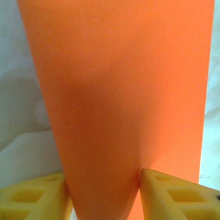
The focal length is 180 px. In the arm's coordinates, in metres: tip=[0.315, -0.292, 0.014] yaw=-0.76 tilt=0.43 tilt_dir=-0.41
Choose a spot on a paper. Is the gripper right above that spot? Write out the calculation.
Paper: at (111, 91)
Where the gripper would land: (105, 177)
Gap right in the image ≈ 0.002 m
Gap up in the image ≈ 0.046 m
Image right, in the arm's axes = (cos(yaw), sin(yaw)) = (cos(-0.76), sin(-0.76)) = (0.725, -0.689)
Image up, in the arm's axes = (-sin(yaw), cos(yaw)) = (0.689, 0.725)
Move = gap right · image right + gap up · image up = 0.002 · (0.725, -0.689) + 0.046 · (0.689, 0.725) = (0.033, 0.032) m
New position = tip + move = (0.315, -0.292) + (0.033, 0.032) = (0.348, -0.260) m
Distance to move = √(0.033² + 0.032²) = 0.046 m
Lined up (within 0.02 m)? 0.046 ≥ 0.02, so no
